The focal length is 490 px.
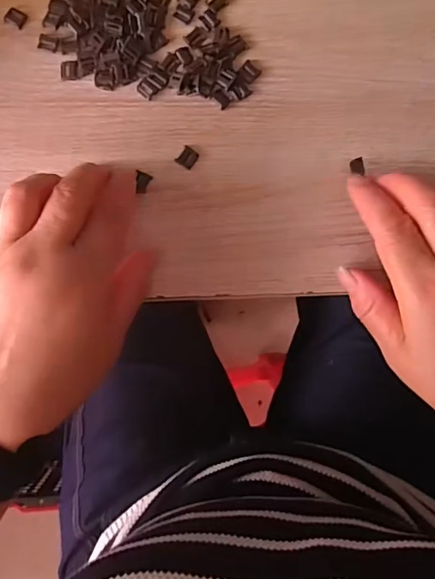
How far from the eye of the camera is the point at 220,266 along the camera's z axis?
310 mm

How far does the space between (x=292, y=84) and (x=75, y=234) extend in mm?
173

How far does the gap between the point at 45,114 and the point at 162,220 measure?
0.332ft

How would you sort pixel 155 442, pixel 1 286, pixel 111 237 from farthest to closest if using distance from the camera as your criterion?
pixel 155 442
pixel 111 237
pixel 1 286

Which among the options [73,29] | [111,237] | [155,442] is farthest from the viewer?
[155,442]

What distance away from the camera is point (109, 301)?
26.2cm

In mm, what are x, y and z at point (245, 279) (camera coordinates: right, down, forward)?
(18, -7, 311)

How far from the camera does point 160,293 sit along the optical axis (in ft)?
0.998

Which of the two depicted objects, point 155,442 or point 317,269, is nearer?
point 317,269

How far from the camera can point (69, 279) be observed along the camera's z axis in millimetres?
244

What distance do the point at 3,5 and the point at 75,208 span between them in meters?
0.166

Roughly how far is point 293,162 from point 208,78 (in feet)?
0.252

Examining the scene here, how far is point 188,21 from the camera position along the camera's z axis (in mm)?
311

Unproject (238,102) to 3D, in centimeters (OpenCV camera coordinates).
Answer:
(1.3, -12.1, 31.1)

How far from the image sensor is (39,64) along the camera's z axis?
0.305m

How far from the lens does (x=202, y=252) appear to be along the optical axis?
1.013 ft

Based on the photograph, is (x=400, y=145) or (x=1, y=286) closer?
(x=1, y=286)

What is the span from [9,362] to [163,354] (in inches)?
9.76

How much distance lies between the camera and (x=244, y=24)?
0.313 metres

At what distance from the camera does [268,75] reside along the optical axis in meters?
0.313

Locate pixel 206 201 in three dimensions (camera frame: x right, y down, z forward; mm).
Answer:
(-7, -57, 310)

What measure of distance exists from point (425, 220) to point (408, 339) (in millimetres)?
66

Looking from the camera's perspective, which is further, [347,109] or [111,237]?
[347,109]
